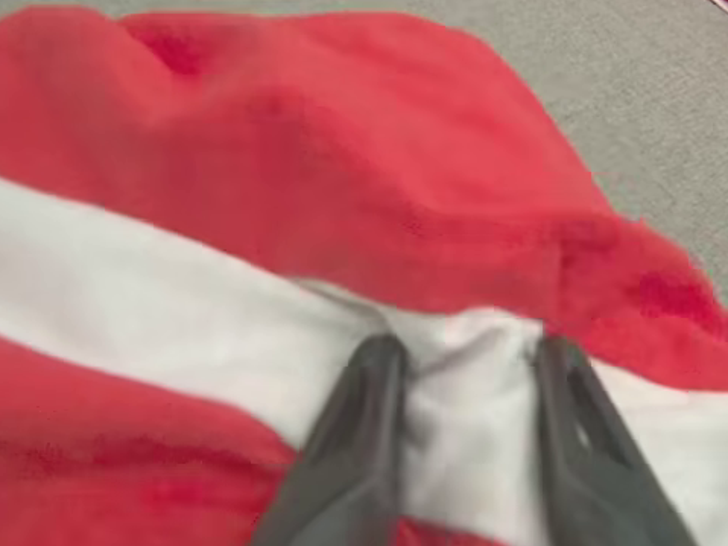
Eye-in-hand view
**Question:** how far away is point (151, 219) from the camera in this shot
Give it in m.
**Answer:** 0.107 m

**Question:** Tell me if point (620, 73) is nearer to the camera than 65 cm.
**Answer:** yes

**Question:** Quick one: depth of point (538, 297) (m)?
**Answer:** 0.101 m

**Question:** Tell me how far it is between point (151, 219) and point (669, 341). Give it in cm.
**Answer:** 7.6 cm

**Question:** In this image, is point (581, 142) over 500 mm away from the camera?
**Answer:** no

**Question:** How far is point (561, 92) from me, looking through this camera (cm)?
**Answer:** 25.2 cm

